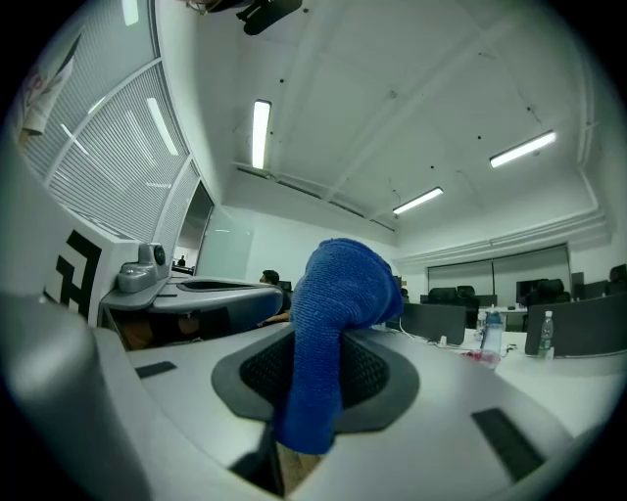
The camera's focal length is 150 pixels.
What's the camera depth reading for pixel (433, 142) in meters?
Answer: 1.70 m
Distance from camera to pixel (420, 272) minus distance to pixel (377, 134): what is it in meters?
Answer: 1.90 m
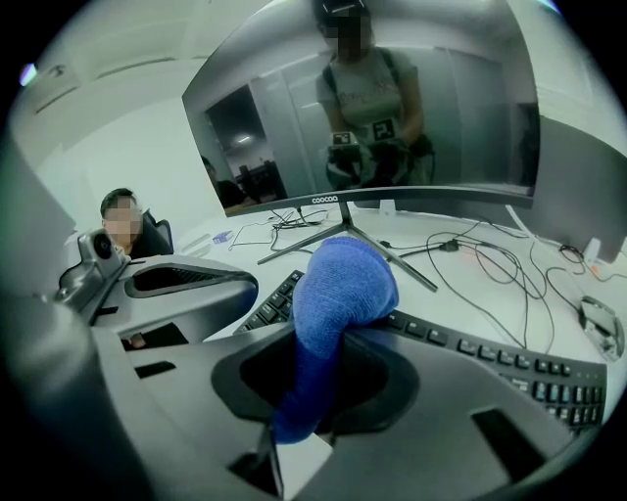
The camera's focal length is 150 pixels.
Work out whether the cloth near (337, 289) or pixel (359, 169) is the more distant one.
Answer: pixel (359, 169)
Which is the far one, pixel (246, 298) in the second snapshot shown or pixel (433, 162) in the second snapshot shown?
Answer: pixel (433, 162) in the second snapshot shown
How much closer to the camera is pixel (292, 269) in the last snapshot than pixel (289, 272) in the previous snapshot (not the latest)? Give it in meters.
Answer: 2.80 m
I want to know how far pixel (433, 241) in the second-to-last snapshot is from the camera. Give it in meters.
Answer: 3.29 m
